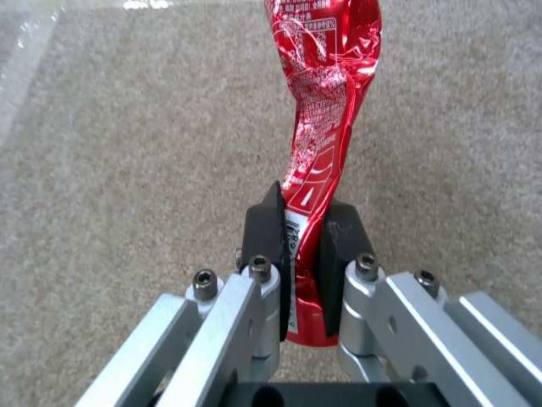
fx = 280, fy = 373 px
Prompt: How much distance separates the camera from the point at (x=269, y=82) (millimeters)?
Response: 244

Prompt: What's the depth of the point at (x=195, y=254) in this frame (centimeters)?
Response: 20.6

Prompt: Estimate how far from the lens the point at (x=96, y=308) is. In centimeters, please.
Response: 20.3

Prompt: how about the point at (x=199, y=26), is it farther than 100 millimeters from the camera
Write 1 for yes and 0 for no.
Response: 1

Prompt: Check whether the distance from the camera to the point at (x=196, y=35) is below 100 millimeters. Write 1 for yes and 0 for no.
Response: 0

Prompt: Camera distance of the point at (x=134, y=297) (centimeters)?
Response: 20.2

